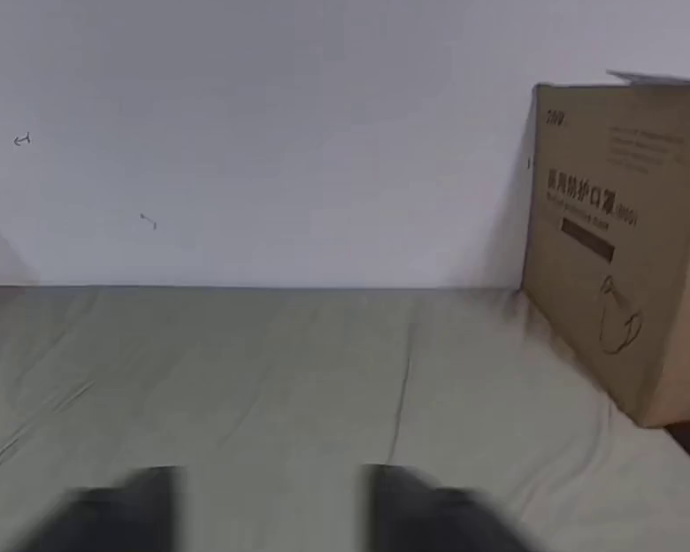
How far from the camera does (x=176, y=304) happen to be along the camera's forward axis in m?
1.06

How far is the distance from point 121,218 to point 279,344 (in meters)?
0.55

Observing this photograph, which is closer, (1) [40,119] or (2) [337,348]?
(2) [337,348]

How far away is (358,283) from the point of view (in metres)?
1.21

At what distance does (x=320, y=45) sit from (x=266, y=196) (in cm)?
36.5

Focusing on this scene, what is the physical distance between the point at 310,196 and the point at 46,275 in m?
0.73

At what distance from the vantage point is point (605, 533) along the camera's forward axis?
1.585 ft

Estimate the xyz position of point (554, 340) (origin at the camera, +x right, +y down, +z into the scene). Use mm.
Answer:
(419, 126, 951)

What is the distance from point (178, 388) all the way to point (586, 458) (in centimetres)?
61.0

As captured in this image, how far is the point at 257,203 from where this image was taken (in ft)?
3.74

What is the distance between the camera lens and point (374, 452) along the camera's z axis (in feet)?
2.07

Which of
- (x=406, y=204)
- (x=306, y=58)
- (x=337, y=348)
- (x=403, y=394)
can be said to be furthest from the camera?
(x=406, y=204)

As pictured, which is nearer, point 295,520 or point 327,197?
point 295,520

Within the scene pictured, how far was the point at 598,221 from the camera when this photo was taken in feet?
2.79

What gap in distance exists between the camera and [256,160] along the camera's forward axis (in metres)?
1.11

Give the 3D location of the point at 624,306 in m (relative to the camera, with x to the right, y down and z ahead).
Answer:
(0.465, 0.051, 0.757)

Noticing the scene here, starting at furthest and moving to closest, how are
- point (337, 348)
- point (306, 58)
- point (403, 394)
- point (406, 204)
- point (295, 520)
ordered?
1. point (406, 204)
2. point (306, 58)
3. point (337, 348)
4. point (403, 394)
5. point (295, 520)

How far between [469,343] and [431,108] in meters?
0.52

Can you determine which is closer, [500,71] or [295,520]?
[295,520]

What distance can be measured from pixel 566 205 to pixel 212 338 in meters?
0.76

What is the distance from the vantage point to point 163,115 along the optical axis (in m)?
1.06

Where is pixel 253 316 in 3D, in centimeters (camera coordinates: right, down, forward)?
(-18.7, 8.3, 101.5)

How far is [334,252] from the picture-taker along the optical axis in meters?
1.19
